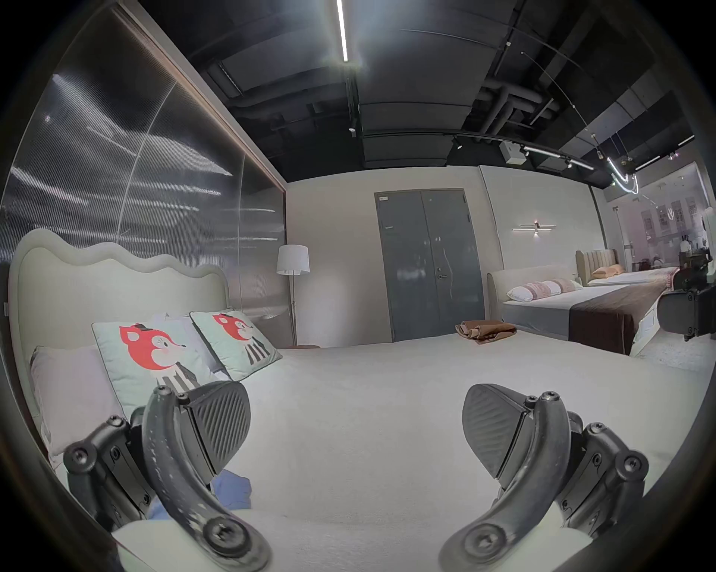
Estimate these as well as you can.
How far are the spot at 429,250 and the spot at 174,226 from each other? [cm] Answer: Just about 292.7 cm.
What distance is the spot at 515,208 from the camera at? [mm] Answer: Estimated at 2824 mm.
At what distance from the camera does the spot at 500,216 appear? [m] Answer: 2.847 m or so.
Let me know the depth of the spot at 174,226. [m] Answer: Around 1.000 m.
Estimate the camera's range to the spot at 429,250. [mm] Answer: 2923 mm or so.
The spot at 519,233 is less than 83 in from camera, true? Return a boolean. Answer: false
